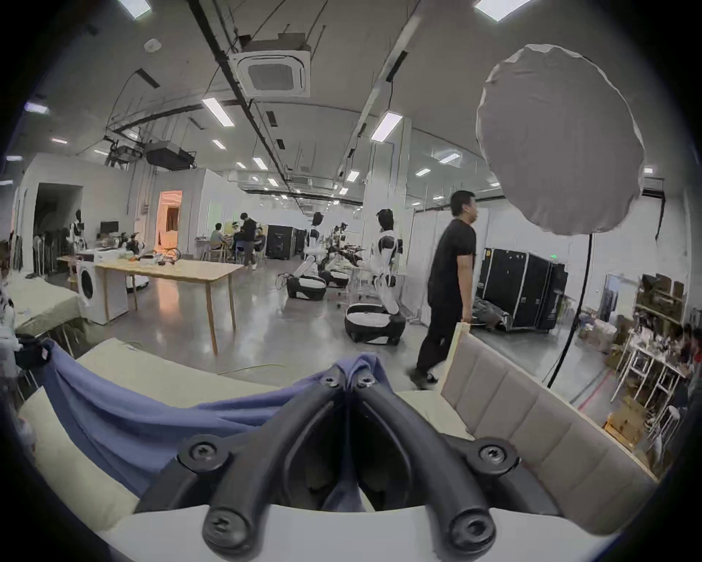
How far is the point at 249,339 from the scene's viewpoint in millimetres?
2050

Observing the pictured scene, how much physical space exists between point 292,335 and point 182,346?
49.76 inches

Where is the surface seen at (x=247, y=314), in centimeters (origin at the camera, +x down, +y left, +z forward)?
(47.3, 146.8, 268.9)

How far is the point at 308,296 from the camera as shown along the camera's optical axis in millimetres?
3595

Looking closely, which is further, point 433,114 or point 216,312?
point 433,114

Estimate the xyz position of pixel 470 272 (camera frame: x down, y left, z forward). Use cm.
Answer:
(-5.9, -80.8, 126.0)

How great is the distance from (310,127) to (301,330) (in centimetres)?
676.3

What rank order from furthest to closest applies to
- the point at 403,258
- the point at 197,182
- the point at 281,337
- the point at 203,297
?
the point at 197,182 → the point at 403,258 → the point at 203,297 → the point at 281,337

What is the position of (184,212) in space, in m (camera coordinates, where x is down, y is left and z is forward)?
(-2.247, 5.466, 5.105)

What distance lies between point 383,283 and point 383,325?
47.7 cm

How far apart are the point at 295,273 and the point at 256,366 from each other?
2.205m

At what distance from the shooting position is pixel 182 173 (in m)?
4.787

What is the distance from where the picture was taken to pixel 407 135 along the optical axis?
5022 mm

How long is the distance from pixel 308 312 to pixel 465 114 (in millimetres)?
6066

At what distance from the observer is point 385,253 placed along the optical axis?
2.148m

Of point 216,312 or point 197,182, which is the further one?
point 197,182

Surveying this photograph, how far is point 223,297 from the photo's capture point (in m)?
3.172

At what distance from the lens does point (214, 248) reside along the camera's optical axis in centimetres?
531.7

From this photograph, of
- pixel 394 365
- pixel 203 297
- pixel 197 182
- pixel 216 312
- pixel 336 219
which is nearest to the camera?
pixel 394 365

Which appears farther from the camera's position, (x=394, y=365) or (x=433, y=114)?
(x=433, y=114)

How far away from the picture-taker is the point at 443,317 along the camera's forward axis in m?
1.512

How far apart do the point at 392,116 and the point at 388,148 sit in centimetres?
258.2

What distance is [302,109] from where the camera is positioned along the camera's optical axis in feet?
15.554
